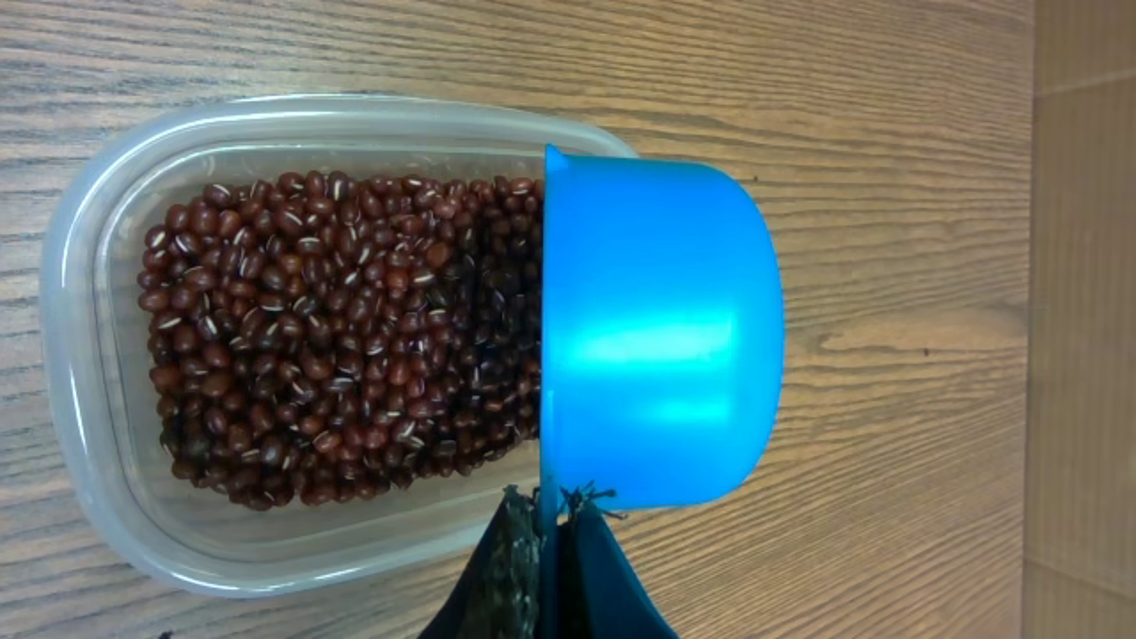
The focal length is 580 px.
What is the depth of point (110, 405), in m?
0.121
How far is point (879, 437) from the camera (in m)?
0.368
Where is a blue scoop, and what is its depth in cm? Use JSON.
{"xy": [664, 311], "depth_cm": 9.8}
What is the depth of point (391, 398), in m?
0.162
